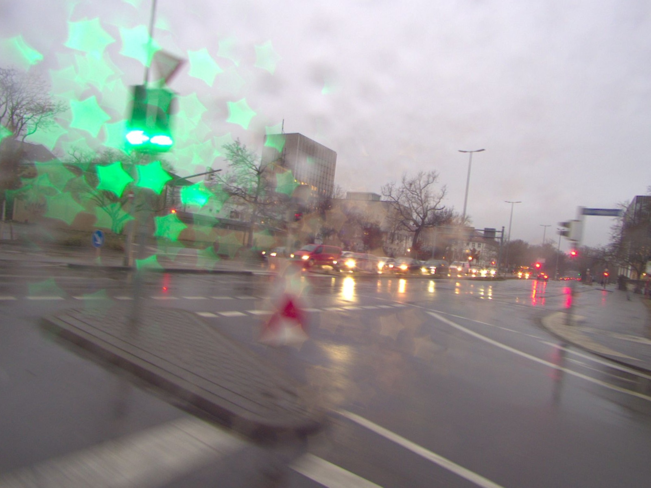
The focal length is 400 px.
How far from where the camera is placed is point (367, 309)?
1037 cm

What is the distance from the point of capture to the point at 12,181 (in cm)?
2298

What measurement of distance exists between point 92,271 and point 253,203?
37813 millimetres

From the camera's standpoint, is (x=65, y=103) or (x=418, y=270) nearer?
(x=65, y=103)

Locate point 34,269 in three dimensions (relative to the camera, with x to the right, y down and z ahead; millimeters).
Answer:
(-8976, 762, 12895)

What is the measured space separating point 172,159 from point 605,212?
1170 centimetres

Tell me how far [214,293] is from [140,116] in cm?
570

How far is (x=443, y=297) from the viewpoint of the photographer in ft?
52.2

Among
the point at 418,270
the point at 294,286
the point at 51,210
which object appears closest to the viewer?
the point at 294,286

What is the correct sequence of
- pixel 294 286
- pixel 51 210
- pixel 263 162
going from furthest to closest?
pixel 263 162, pixel 51 210, pixel 294 286

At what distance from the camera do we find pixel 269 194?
44.7 meters

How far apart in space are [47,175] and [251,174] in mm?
20275

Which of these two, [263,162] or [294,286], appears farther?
[263,162]

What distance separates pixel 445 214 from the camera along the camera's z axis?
7706cm

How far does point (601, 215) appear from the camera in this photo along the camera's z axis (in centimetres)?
1148

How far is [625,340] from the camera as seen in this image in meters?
10.2

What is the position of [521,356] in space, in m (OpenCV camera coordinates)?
(3.78, 2.10, 7.52)

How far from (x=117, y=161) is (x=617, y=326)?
111 ft

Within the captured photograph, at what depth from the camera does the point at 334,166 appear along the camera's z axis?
3.82m

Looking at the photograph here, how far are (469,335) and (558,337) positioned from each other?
313cm

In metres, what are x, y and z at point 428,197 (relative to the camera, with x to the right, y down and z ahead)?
(19.68, -8.40, 75.63)

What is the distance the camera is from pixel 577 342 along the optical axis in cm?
963

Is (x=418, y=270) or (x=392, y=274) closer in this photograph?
(x=392, y=274)
